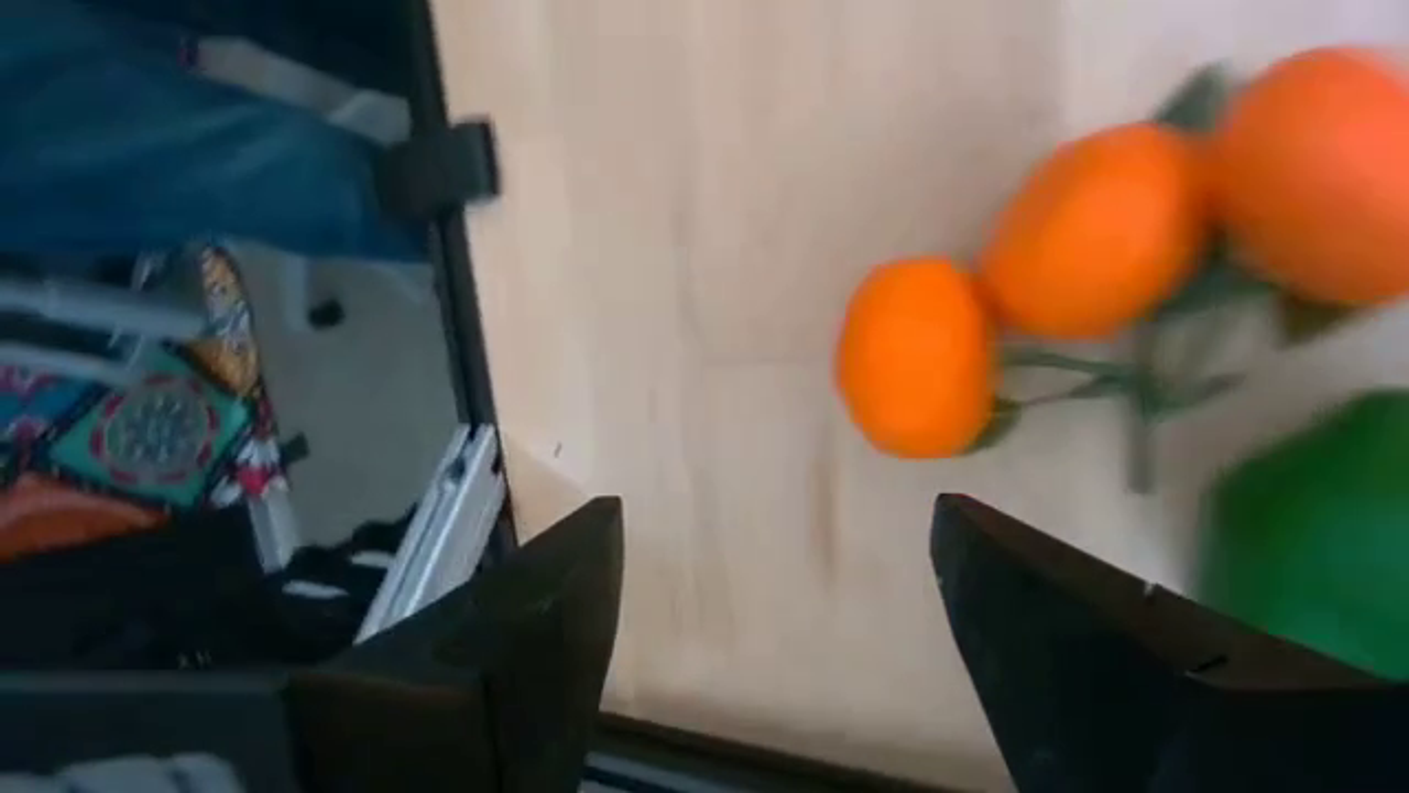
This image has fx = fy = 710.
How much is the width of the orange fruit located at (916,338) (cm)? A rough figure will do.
Around 3 cm across.
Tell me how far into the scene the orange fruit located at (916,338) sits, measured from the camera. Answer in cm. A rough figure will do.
Estimated at 14 cm.
